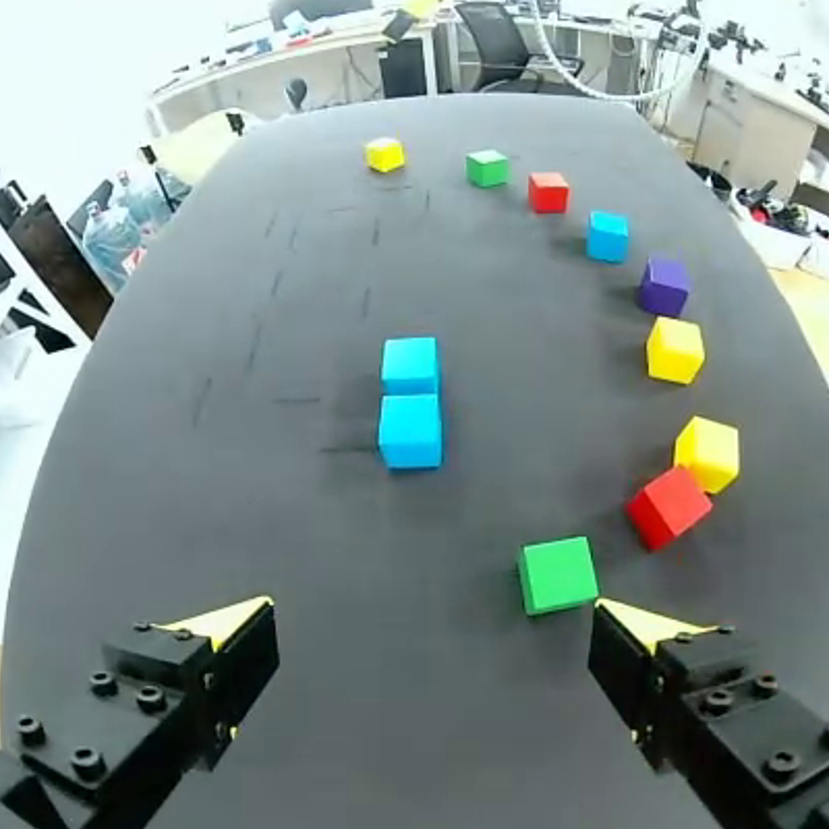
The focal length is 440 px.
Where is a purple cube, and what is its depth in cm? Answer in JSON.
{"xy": [664, 293], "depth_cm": 27.0}
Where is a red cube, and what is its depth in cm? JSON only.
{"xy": [672, 500], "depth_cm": 19.4}
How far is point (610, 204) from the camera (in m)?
0.364
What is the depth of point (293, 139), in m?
0.521
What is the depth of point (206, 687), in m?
0.066
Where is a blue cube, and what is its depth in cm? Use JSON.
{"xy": [409, 417], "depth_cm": 23.0}
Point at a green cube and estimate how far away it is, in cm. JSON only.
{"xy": [558, 573], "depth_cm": 18.5}
